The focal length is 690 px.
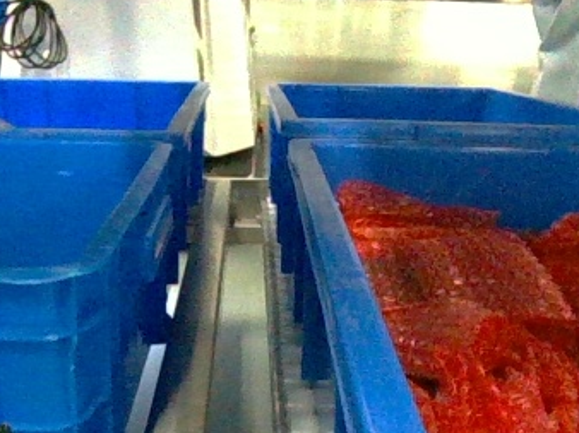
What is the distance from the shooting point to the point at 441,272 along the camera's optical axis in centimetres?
50.1

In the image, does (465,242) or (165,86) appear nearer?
(465,242)

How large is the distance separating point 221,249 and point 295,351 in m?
0.21

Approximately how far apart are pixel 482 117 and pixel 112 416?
882 mm

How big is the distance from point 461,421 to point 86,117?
86.3 centimetres

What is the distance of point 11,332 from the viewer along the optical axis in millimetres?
279

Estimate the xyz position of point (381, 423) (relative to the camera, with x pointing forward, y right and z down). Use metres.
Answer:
(0.189, 0.025, 0.058)

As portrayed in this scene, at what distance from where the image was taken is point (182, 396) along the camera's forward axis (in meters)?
0.47

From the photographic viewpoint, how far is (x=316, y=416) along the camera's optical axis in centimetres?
49.7

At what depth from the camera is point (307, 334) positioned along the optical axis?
498 millimetres

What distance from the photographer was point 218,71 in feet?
4.63

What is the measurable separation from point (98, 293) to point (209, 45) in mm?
1157

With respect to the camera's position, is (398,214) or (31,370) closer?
(31,370)

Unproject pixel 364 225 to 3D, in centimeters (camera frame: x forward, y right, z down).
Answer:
(55.9, 5.9, 0.8)

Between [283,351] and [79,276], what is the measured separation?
342 millimetres

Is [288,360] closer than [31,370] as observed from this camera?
No

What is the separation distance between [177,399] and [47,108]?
69.3cm

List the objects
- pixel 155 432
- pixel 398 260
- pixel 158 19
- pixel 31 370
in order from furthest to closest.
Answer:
pixel 158 19
pixel 398 260
pixel 155 432
pixel 31 370

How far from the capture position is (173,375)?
1.622 feet

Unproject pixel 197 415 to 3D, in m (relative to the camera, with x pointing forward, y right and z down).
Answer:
(0.458, -0.063, 0.137)

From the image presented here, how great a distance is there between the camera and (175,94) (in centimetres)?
104.4

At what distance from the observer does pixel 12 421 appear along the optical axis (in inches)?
11.60

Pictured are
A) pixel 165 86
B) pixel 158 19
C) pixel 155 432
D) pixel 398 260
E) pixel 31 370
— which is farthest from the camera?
pixel 158 19
